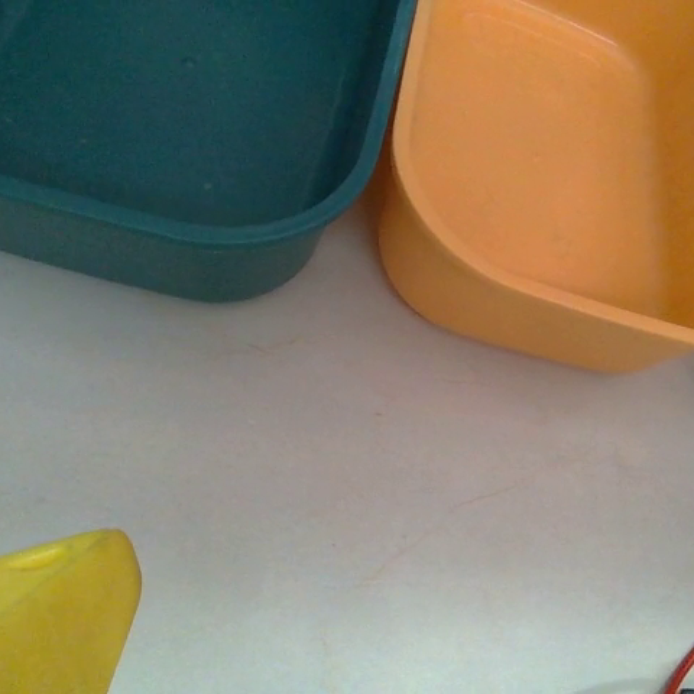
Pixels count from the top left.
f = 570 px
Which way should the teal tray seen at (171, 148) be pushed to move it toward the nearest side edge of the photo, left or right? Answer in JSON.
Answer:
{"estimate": "left"}
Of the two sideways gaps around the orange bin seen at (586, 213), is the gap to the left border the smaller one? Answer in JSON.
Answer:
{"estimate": "no"}
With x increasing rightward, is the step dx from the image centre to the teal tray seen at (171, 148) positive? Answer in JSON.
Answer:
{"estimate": "no"}
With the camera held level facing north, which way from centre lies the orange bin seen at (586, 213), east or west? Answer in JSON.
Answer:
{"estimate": "east"}
